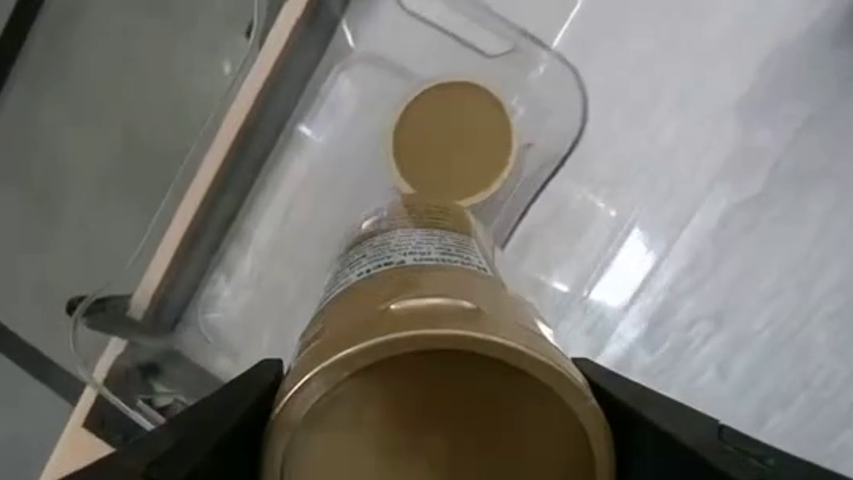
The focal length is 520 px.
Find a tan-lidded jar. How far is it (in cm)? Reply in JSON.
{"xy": [440, 460], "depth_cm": 8.6}
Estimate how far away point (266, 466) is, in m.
0.082
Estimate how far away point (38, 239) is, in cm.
139.0
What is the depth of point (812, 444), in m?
0.312
